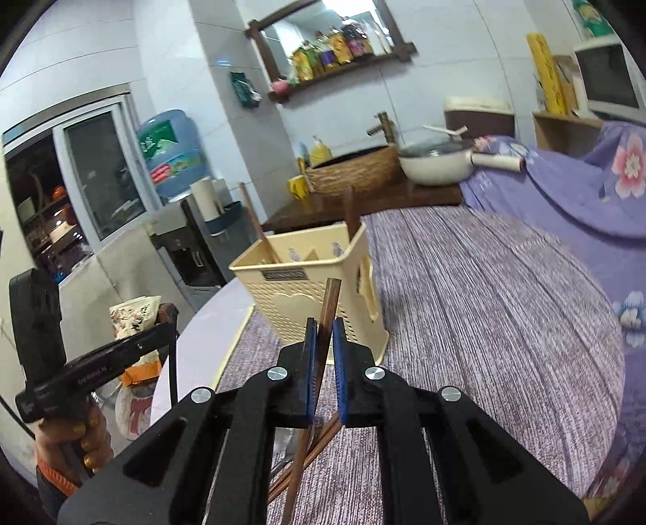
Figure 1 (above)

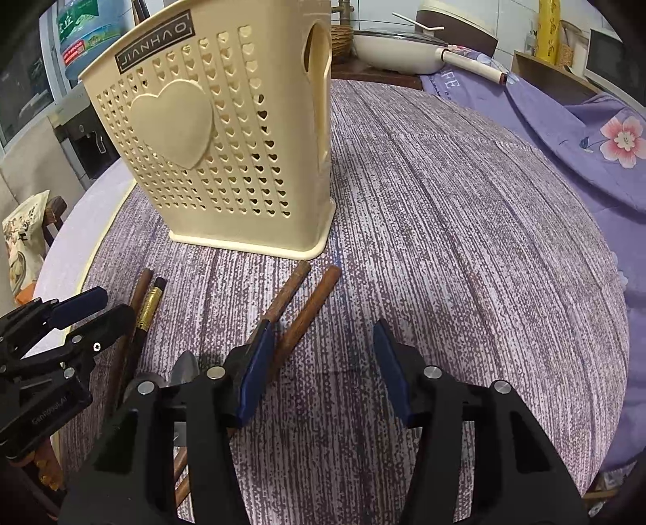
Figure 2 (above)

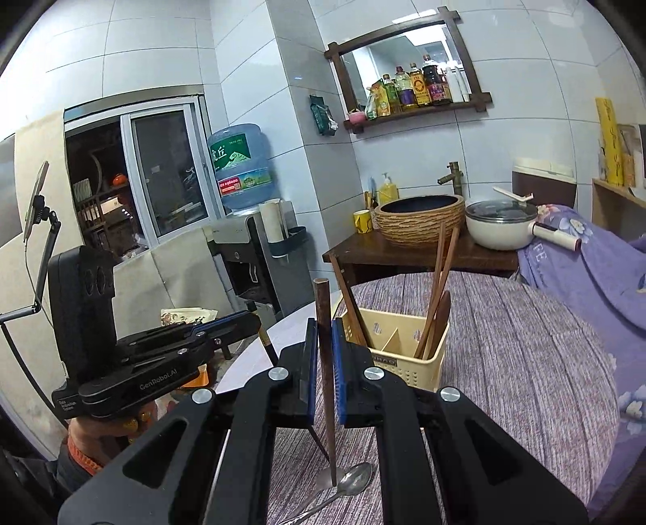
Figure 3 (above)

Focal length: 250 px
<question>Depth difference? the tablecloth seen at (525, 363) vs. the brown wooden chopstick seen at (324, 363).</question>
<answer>Approximately 16.8 centimeters.</answer>
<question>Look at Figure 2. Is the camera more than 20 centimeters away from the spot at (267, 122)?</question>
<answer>no</answer>
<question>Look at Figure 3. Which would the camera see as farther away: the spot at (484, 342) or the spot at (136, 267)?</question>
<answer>Farther: the spot at (136, 267)</answer>
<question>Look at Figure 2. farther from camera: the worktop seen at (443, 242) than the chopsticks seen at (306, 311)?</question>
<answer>yes</answer>
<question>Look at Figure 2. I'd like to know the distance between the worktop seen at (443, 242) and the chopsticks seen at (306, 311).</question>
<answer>Just about 10.5 centimeters.</answer>
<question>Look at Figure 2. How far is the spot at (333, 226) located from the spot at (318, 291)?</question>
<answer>They're about 5.6 centimeters apart.</answer>
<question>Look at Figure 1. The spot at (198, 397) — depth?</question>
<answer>Roughly 6.2 centimeters.</answer>
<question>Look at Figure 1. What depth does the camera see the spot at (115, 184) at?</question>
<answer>Somewhere near 88.6 centimeters.</answer>
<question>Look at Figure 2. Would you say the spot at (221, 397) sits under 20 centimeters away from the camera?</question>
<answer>yes</answer>
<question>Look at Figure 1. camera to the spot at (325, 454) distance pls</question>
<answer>About 18.8 centimeters.</answer>
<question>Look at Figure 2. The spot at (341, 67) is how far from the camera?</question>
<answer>Close to 56.2 centimeters.</answer>
